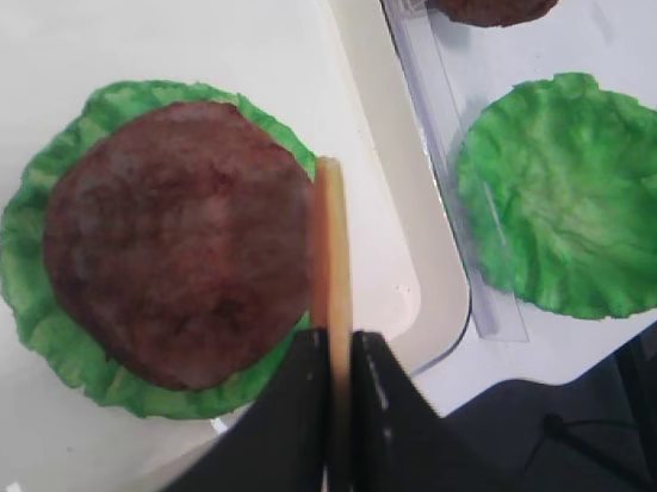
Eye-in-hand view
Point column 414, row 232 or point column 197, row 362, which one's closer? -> Of point column 197, row 362 and point column 414, row 232, the lower depth value goes to point column 197, row 362.
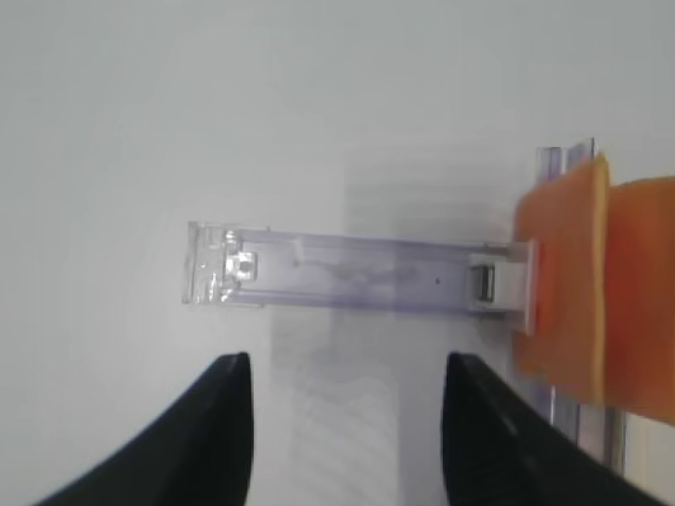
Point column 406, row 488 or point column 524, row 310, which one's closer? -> Of point column 524, row 310 and point column 406, row 488, the lower depth value goes to point column 524, row 310.
